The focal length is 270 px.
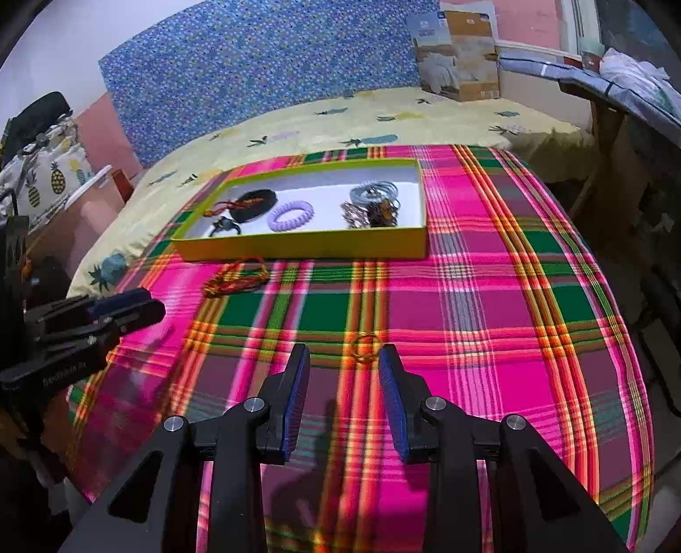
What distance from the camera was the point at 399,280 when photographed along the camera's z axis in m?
0.213

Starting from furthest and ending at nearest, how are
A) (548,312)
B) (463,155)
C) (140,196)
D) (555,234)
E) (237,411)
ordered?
(140,196) → (463,155) → (555,234) → (548,312) → (237,411)

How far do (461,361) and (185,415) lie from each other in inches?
7.75

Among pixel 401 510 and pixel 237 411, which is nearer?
pixel 237 411

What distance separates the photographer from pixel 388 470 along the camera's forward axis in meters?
0.116

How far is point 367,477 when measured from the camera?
0.379ft

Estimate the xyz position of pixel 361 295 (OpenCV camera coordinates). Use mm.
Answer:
(17, 15, 209)

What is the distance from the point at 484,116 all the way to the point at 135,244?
1238 mm

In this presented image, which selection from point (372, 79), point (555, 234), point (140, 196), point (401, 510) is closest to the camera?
point (401, 510)

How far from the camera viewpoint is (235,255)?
26.4 centimetres

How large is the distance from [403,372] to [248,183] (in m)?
0.363

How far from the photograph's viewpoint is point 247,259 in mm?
266

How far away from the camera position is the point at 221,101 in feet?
3.693

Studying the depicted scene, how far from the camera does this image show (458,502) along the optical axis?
39mm

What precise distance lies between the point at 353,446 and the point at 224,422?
0.303ft

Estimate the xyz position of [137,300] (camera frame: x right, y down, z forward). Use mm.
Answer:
(-168, 18, 178)

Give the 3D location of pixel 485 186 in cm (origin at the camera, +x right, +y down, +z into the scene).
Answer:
(18.2, -11.4, 29.3)

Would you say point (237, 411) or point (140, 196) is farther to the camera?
point (140, 196)

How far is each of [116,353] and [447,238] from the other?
0.358 meters

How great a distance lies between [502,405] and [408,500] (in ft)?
0.257

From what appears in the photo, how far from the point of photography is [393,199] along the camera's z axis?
28.0 cm

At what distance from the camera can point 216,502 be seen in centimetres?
3.9

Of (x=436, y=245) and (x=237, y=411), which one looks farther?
(x=436, y=245)
